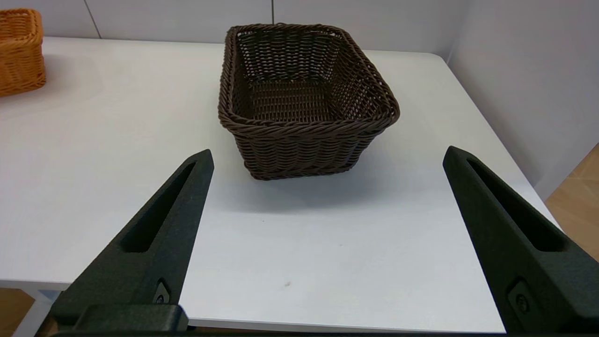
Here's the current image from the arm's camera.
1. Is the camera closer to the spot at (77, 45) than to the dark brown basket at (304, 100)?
no
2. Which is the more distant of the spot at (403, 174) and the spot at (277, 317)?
the spot at (403, 174)
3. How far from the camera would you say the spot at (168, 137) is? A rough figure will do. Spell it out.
four hundred forty millimetres
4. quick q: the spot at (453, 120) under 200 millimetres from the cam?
no
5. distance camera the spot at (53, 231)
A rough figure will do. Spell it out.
three hundred thirteen millimetres
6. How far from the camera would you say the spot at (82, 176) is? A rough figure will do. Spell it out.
three hundred seventy-five millimetres
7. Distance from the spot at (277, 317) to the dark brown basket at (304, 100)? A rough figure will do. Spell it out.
three hundred fifty-three millimetres
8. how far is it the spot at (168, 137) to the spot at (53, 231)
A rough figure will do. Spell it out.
one hundred eighty-one millimetres
